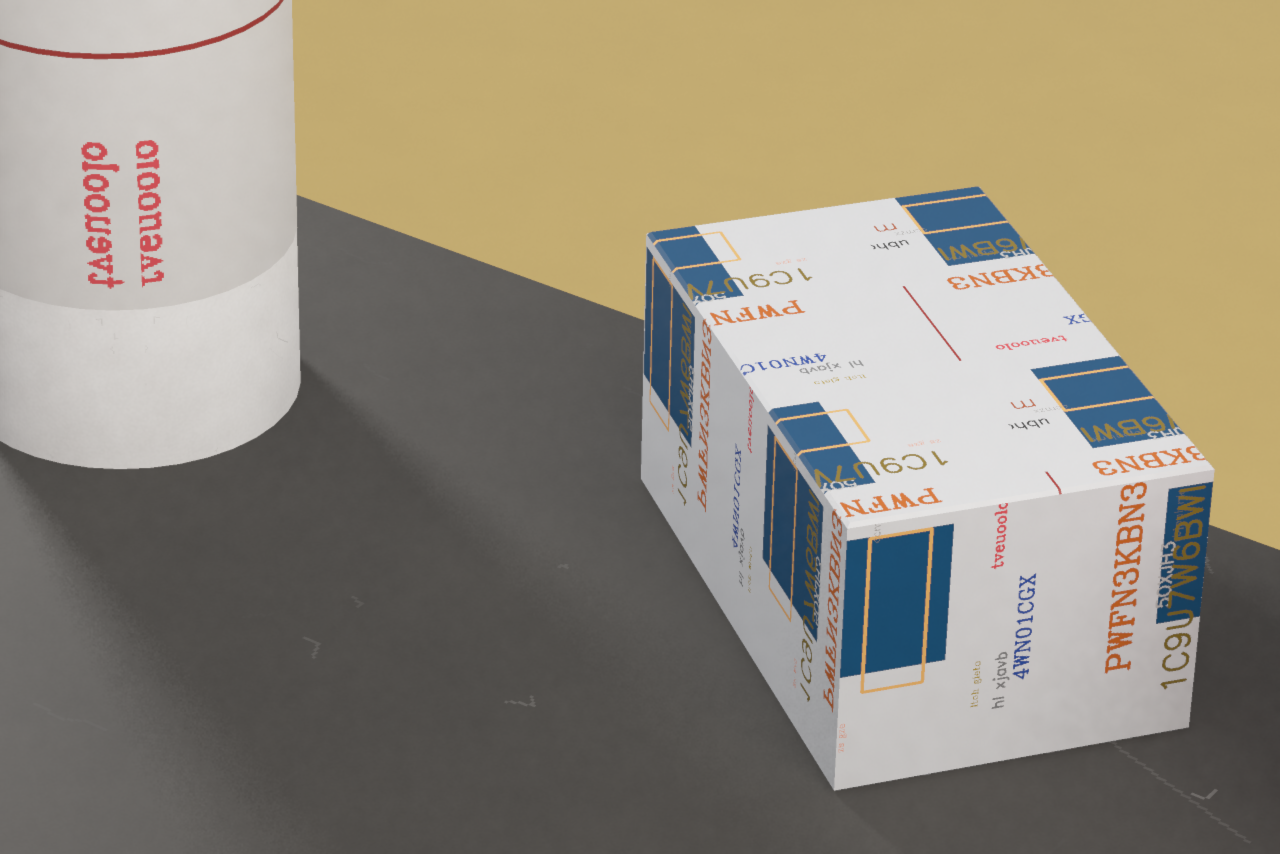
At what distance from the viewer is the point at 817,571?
2.829 ft

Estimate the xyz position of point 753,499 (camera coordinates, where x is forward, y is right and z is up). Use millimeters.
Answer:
(895, 23, -15)

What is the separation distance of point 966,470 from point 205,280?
18.9 cm

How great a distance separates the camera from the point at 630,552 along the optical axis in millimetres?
947

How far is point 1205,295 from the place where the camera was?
2893 millimetres

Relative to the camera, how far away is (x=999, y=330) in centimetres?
90.6

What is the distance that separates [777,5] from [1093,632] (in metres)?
2.410

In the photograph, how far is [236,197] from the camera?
951 mm

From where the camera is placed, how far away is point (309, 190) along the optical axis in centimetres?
299.6

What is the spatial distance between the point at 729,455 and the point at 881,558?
6.8 cm

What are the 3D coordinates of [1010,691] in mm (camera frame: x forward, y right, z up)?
(874, 73, -52)

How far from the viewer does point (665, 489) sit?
0.955 m

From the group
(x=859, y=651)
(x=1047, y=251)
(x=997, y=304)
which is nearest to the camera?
(x=859, y=651)

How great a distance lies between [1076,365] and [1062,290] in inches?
1.22

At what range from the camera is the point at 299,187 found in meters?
2.999

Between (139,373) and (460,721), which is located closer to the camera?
(460,721)

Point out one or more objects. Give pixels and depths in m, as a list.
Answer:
- box (921, 485): 0.853 m

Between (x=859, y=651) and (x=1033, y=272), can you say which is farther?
(x=1033, y=272)
